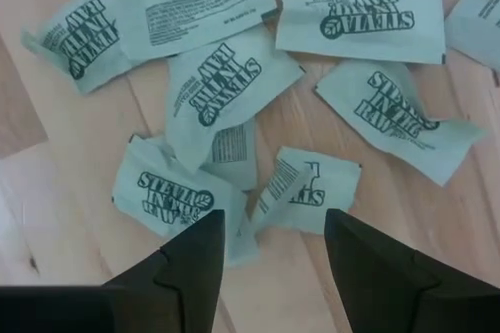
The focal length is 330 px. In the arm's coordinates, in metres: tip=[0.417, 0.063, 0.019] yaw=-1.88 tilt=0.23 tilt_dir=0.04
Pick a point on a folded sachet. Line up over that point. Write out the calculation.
Folded sachet: at (306, 188)
Where the gripper would land: (275, 200)
Gap right in the image ≈ 0.012 m
Gap up in the image ≈ 0.005 m
Image right, in the arm's axes = (cos(yaw), sin(yaw)) = (cos(-1.88), sin(-1.88)) = (-0.304, -0.953)
Image up, in the arm's axes = (-sin(yaw), cos(yaw)) = (0.953, -0.304)
Move = gap right × image right + gap up × image up = 0.012 × (-0.304, -0.953) + 0.005 × (0.953, -0.304) = (0.001, -0.013) m
Goal = tip + move = (0.417, 0.063) + (0.001, -0.013) = (0.418, 0.050) m
Distance to move = √(0.001² + (-0.013)²) = 0.013 m
Lined up to begin with (within 0.02 m)? 0.013 < 0.02, so yes
